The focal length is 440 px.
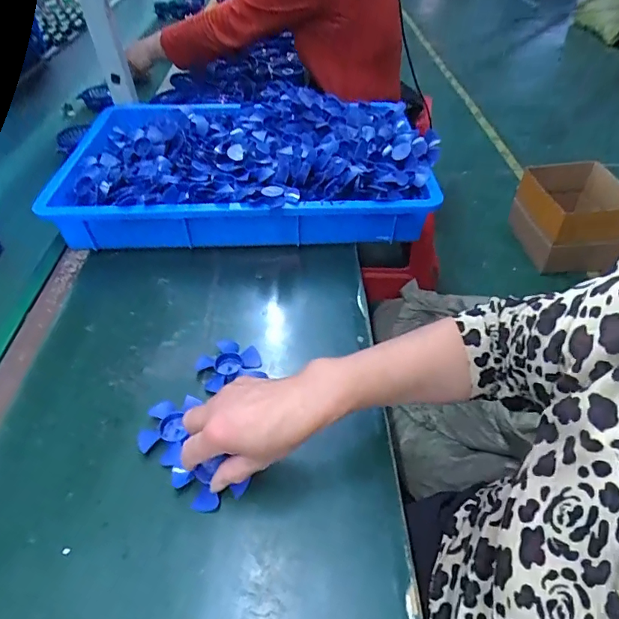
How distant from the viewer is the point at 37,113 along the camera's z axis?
3.522 feet

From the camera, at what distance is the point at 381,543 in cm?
37.1

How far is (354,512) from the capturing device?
1.294 feet

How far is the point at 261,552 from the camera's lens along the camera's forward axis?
1.212 feet

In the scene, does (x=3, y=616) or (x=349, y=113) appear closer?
(x=3, y=616)

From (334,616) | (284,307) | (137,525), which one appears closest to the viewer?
(334,616)

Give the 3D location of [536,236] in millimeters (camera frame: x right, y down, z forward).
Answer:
(771, -248, 1490)

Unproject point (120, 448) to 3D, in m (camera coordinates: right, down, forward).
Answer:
(-0.185, 0.136, 0.430)

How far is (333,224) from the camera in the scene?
2.053 feet

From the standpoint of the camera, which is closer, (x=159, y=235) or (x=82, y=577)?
(x=82, y=577)

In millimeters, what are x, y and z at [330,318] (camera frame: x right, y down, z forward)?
(26, 12, 559)

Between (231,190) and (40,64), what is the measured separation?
3.343 feet

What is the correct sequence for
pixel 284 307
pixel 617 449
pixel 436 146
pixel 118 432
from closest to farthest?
pixel 617 449
pixel 118 432
pixel 284 307
pixel 436 146

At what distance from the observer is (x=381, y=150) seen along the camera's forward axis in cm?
67.9

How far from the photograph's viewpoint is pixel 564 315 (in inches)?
12.61

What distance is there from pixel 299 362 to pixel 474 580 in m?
0.268

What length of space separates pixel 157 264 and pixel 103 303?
9.4 centimetres

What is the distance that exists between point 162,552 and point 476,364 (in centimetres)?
31.8

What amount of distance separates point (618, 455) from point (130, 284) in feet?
1.867

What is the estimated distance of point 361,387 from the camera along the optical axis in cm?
36.0

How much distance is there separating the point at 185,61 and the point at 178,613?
3.643ft

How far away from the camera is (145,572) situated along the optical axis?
362 mm

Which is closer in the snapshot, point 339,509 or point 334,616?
point 334,616
